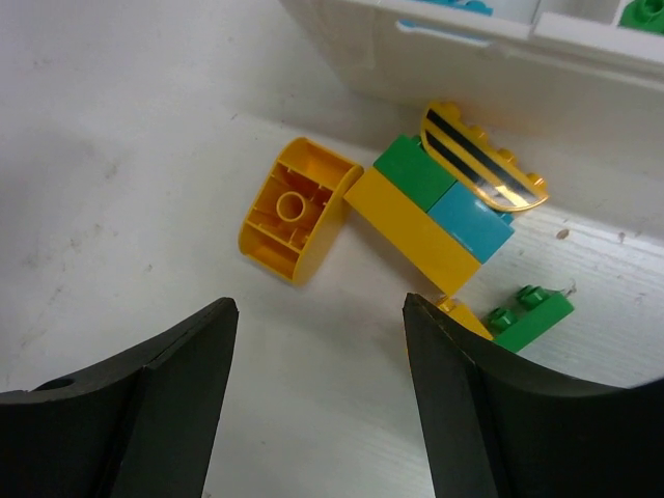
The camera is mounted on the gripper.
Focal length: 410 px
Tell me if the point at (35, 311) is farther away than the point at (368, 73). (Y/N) Y
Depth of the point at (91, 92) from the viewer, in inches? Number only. 10.0
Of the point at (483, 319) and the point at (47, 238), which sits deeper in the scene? point at (47, 238)
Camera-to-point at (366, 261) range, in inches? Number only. 8.3
